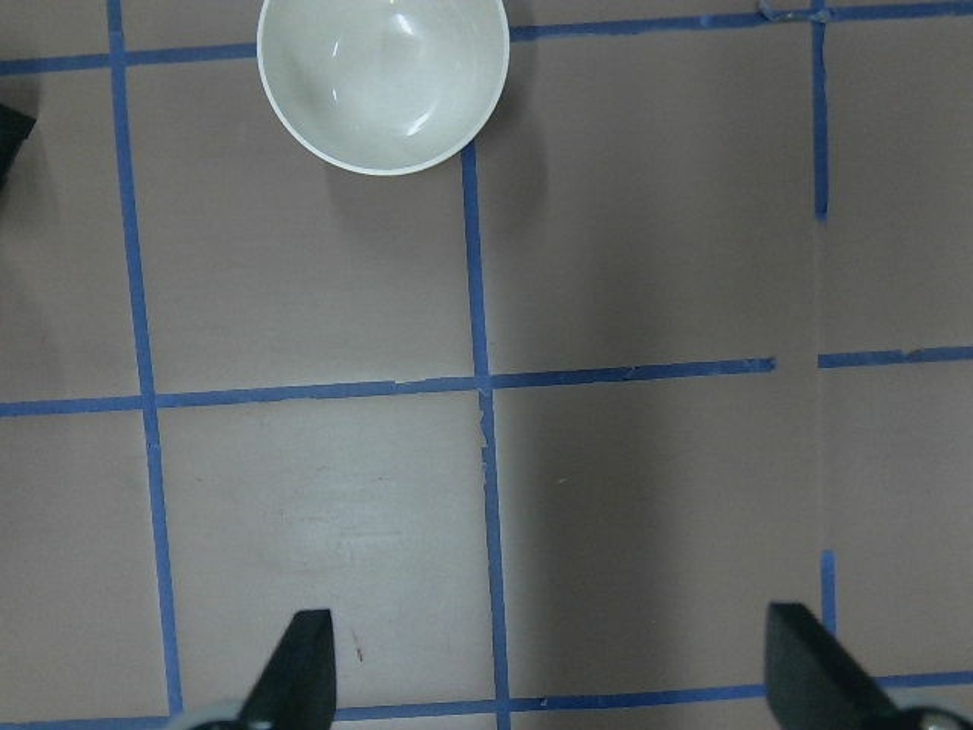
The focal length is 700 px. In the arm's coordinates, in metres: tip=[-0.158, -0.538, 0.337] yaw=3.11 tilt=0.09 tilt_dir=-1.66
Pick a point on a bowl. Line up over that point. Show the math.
Bowl: at (383, 84)
Spot straight below the gripper: (510, 435)
Offset right in the picture ≈ -0.083 m
Offset up in the picture ≈ 0.243 m
Picture right, in the arm's axes = (cos(yaw), sin(yaw)) = (cos(3.11), sin(3.11)) = (-1.000, 0.032)
Picture up, in the arm's axes = (-sin(yaw), cos(yaw)) = (-0.032, -1.000)
Move = offset right × picture right + offset up × picture up = -0.083 × (-1.000, 0.032) + 0.243 × (-0.032, -1.000) = (0.075, -0.246) m
Goal = tip + move = (-0.158, -0.538) + (0.075, -0.246) = (-0.083, -0.784) m
Distance to move = √(0.075² + (-0.246)²) = 0.257 m
Lined up to begin with (within 0.02 m)? 0.257 ≥ 0.02, so no
